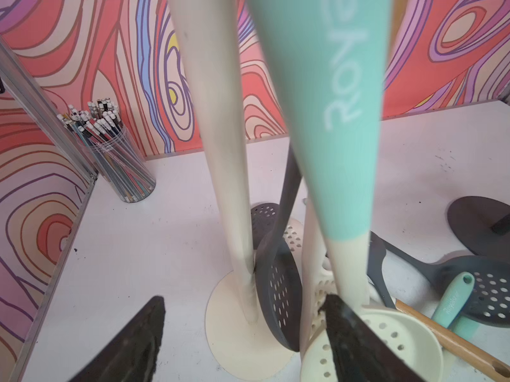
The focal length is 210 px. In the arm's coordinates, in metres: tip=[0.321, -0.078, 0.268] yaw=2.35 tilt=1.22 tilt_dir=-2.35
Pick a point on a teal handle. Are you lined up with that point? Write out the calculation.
Teal handle: pixel (455, 296)
Where the gripper would land if lowered straight down: (253, 370)
Offset right in the image ≈ 0.272 m
Offset up in the image ≈ 0.065 m
Image right, in the arm's axes = (cos(yaw), sin(yaw)) = (cos(2.35), sin(2.35)) = (-0.703, 0.711)
Image up, in the arm's axes = (-sin(yaw), cos(yaw)) = (-0.711, -0.703)
Move = offset right * image right + offset up * image up = 0.272 * (-0.703, 0.711) + 0.065 * (-0.711, -0.703) = (-0.237, 0.148) m
Goal = tip + move = (0.321, -0.078) + (-0.237, 0.148) = (0.084, 0.070) m
Length of the move = sqrt((-0.237)^2 + 0.148^2) = 0.279 m
Lined up (within 0.02 m)? 0.279 >= 0.02, so no
